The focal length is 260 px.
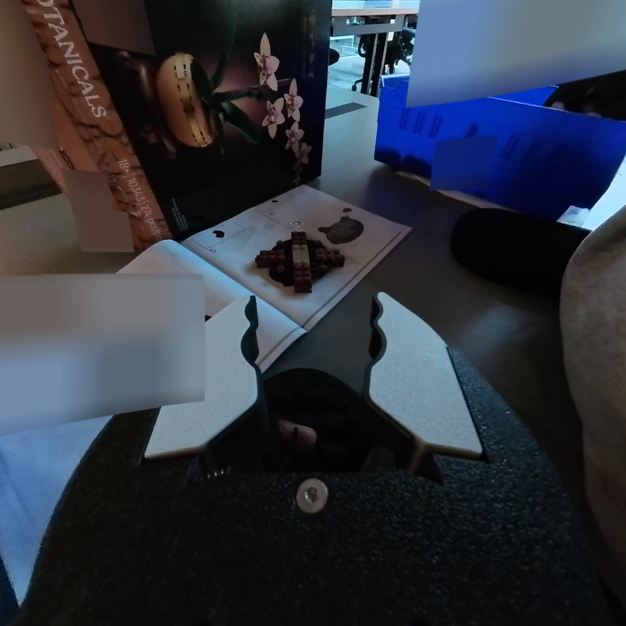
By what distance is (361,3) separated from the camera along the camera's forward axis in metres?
2.163

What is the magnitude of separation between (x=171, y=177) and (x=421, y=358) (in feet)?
0.875

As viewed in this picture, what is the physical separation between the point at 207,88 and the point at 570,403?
14.75 inches

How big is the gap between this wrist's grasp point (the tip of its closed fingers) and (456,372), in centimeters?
8.2

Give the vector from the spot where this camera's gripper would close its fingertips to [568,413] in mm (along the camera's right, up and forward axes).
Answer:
(176, -78, 37)

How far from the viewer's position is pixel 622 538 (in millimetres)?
131

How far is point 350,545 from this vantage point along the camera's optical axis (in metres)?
0.043

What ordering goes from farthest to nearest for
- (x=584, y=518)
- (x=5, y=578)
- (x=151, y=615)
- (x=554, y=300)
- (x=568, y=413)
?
1. (x=554, y=300)
2. (x=568, y=413)
3. (x=584, y=518)
4. (x=5, y=578)
5. (x=151, y=615)

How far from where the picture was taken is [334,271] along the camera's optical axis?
0.263m

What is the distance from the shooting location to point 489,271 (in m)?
0.259

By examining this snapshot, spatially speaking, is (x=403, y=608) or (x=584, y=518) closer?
(x=403, y=608)

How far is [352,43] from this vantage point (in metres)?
4.105

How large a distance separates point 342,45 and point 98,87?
5.560 m

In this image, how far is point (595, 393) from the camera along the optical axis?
151 mm

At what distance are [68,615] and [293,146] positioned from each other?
0.379 m

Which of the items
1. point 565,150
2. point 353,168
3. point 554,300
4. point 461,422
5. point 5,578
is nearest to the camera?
point 461,422

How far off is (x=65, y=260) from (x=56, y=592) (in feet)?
1.014

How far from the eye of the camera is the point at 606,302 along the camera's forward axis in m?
0.161

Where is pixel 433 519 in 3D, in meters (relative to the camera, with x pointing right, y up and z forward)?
(0.021, -0.036, 0.046)

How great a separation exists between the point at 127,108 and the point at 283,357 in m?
0.218

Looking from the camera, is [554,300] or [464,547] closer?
[464,547]

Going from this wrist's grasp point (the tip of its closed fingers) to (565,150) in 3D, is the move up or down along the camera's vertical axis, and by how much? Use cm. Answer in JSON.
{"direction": "up", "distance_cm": 15.9}

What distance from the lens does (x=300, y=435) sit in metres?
0.152

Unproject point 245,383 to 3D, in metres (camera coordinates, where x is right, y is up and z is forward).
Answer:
(-0.020, -0.021, 0.078)

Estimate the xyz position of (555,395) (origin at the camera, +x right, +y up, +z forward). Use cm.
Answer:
(17.4, -5.9, 18.9)

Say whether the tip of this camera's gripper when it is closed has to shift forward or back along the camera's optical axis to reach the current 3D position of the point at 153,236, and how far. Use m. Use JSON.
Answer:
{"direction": "forward", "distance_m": 0.114}

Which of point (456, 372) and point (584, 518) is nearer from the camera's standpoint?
point (456, 372)
